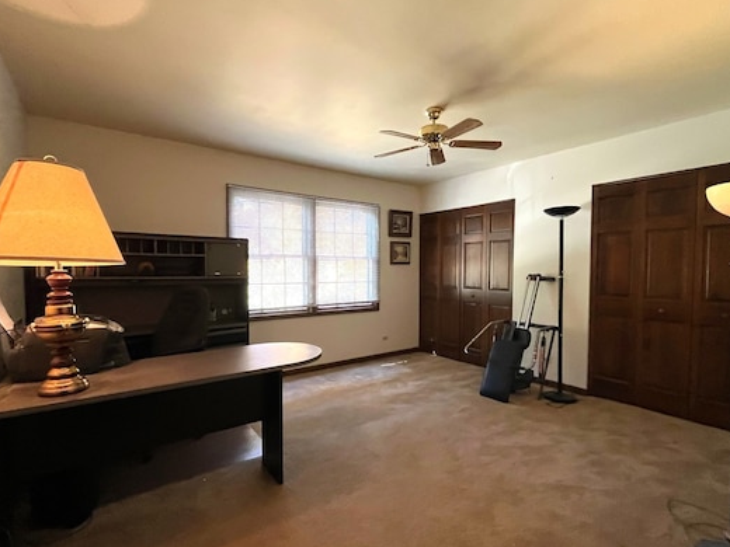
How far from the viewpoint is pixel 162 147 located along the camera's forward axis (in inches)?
153

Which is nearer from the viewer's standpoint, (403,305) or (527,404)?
(527,404)

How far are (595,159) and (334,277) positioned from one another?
10.6 feet

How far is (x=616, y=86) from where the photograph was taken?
2.69m

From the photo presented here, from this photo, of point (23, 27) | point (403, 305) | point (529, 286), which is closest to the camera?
point (23, 27)

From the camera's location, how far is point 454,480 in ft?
7.74

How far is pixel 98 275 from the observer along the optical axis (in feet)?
10.3

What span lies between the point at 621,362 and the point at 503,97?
9.02 ft

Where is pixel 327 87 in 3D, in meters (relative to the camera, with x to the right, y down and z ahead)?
(-0.26, -1.31, 2.74)

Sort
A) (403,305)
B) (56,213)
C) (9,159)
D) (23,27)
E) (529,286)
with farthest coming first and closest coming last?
(403,305) > (529,286) > (9,159) > (23,27) > (56,213)

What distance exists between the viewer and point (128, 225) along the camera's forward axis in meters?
3.71

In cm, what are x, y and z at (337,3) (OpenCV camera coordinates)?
(-13, -131, 190)

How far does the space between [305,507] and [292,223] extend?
329 cm

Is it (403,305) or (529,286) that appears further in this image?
(403,305)

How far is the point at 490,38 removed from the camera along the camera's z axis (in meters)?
2.16

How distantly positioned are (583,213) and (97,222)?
4.15m

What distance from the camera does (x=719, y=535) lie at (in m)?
1.85

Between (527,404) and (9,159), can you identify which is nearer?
(9,159)

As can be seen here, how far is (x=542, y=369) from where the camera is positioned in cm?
410

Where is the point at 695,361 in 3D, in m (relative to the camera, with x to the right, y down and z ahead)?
(2.83, 0.75, 3.23)

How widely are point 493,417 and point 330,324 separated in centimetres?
240

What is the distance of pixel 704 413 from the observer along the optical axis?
317cm

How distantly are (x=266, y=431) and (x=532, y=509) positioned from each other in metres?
1.63
